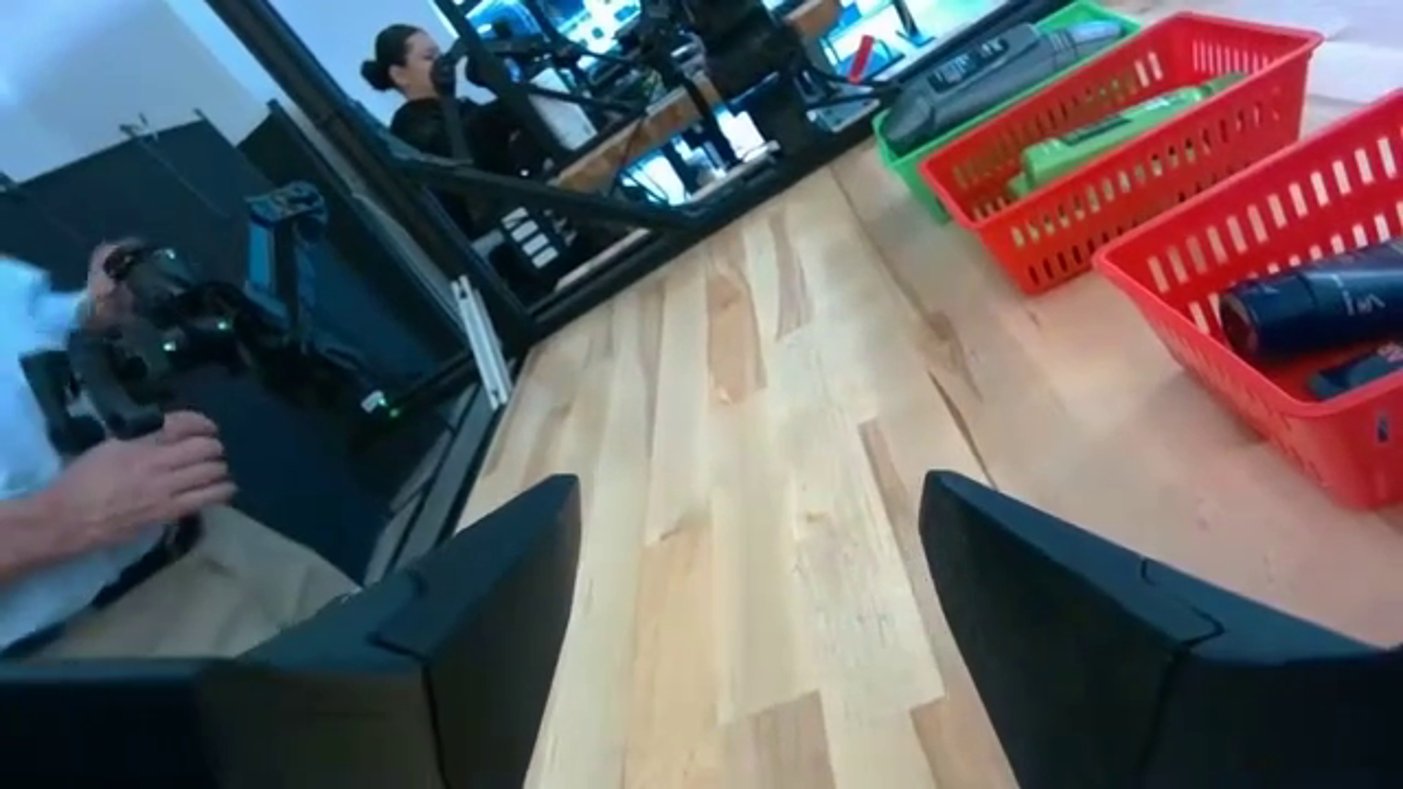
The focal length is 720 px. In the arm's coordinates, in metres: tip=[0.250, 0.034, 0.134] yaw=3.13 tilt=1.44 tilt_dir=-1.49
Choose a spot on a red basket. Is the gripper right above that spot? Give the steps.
Red basket: pixel (1044, 231)
Going straight down, the gripper lands: below the image
Gap right in the image ≈ 0.105 m
Gap up in the image ≈ 0.242 m
Image right, in the arm's axes = (cos(yaw), sin(yaw)) = (cos(3.13), sin(3.13)) = (-1.000, 0.012)
Image up, in the arm's axes = (-sin(yaw), cos(yaw)) = (-0.012, -1.000)
Move = gap right × image right + gap up × image up = 0.105 × (-1.000, 0.012) + 0.242 × (-0.012, -1.000) = (-0.108, -0.241) m
New position = tip + move = (0.250, 0.034) + (-0.108, -0.241) = (0.142, -0.207) m
Length of the move = √((-0.108)² + (-0.241)²) = 0.264 m
Lined up (within 0.02 m)? 0.264 ≥ 0.02, so no
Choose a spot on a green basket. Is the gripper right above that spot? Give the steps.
Green basket: pixel (908, 163)
Going straight down, the gripper lands: below the image
Gap right in the image ≈ 0.081 m
Gap up in the image ≈ 0.370 m
Image right, in the arm's axes = (cos(yaw), sin(yaw)) = (cos(3.13), sin(3.13)) = (-1.000, 0.012)
Image up, in the arm's axes = (-sin(yaw), cos(yaw)) = (-0.012, -1.000)
Move = gap right × image right + gap up × image up = 0.081 × (-1.000, 0.012) + 0.370 × (-0.012, -1.000) = (-0.085, -0.369) m
New position = tip + move = (0.250, 0.034) + (-0.085, -0.369) = (0.165, -0.335) m
Length of the move = √((-0.085)² + (-0.369)²) = 0.379 m
Lined up (within 0.02 m)? 0.379 ≥ 0.02, so no
